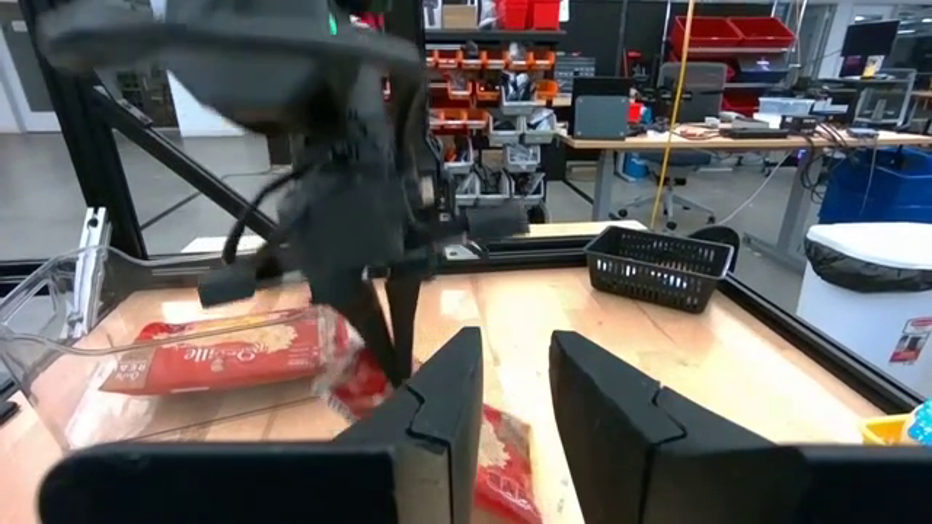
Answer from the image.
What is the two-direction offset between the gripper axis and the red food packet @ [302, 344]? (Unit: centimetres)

left: 14.8, down: 14.0

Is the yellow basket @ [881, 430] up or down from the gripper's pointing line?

down

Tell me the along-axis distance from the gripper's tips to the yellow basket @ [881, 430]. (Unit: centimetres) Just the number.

13.5

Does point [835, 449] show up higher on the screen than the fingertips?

no

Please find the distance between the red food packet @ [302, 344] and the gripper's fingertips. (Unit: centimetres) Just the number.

31.5

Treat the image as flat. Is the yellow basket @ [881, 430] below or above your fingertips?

below

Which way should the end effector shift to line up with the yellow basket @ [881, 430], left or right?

right

